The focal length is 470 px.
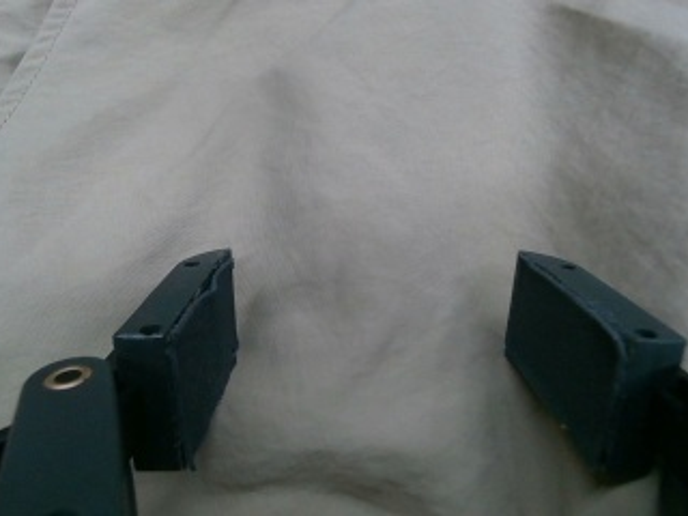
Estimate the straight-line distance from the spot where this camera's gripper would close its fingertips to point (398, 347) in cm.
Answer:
2.0

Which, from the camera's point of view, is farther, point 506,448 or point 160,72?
point 160,72

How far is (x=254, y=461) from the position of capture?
0.088 m

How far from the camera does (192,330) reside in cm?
7.4

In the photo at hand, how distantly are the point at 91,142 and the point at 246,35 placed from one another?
68mm

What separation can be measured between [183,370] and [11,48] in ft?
0.509

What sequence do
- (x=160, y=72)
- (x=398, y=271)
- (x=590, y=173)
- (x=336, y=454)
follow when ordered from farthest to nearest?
(x=160, y=72), (x=590, y=173), (x=398, y=271), (x=336, y=454)

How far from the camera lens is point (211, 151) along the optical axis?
13.4 centimetres

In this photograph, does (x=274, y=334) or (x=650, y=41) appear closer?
(x=274, y=334)

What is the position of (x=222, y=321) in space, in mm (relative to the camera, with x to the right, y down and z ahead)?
(-23, 12, 89)

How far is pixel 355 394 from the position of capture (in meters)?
0.094

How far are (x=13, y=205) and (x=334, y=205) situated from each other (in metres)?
0.081

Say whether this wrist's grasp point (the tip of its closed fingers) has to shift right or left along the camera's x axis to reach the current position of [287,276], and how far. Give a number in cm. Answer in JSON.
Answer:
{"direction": "left", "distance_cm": 1.9}

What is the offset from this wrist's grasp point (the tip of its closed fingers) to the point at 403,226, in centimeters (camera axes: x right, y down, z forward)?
(0.9, -1.5, 0.2)

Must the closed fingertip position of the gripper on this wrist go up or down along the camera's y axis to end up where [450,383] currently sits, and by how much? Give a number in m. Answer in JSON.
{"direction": "down", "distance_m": 0.018}

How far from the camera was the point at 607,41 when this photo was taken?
164 mm

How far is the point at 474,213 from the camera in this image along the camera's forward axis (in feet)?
0.395

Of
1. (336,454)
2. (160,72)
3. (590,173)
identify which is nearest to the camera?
(336,454)

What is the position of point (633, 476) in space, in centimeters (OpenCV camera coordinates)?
(4.4, 3.3, 7.2)

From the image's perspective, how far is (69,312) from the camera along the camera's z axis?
0.098 metres

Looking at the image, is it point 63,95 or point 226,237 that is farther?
point 63,95

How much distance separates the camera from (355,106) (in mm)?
145

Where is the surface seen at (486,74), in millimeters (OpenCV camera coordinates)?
(48, -61, 157)

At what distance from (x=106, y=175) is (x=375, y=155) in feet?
0.244

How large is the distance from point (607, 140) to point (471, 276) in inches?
2.62

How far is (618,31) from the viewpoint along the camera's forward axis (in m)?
0.165

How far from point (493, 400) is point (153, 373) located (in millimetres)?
64
